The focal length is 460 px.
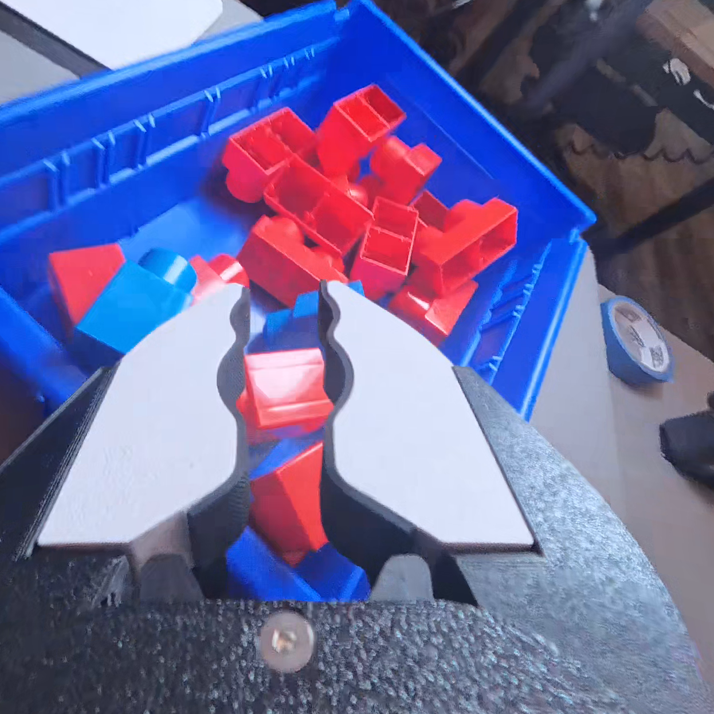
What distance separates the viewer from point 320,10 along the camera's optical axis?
0.254 meters

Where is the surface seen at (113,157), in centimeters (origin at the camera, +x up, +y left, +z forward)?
(8.9, 11.0, 18.5)

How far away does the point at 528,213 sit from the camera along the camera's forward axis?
1.087 feet

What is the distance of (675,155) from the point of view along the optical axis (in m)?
1.542

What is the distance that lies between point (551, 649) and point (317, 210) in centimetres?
26.3

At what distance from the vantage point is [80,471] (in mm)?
68

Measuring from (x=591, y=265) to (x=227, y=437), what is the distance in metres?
0.526

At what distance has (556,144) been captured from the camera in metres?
2.045

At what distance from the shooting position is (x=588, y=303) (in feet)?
1.599

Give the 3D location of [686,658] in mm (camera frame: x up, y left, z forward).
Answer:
(-33, -36, 61)

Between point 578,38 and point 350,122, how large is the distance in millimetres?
336

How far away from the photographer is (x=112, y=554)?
60 millimetres

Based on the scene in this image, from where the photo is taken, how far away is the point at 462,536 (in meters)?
0.069

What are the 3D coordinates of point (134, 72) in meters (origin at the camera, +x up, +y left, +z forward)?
(0.112, 0.088, 0.162)

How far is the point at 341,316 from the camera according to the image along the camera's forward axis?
112mm

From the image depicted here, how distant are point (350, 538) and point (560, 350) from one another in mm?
392
